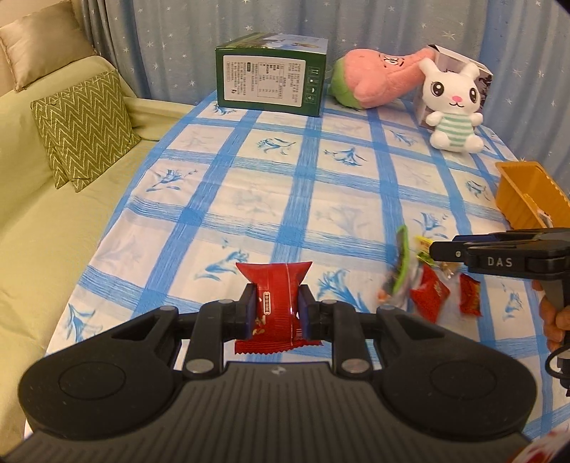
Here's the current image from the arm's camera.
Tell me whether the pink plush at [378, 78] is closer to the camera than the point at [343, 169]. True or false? false
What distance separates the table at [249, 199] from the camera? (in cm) ~32.1 cm
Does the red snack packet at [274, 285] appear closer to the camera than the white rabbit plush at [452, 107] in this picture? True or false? true
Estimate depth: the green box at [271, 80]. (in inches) ~17.1 in
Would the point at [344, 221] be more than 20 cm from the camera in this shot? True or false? true
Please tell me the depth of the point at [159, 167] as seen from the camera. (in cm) ~35.6 cm
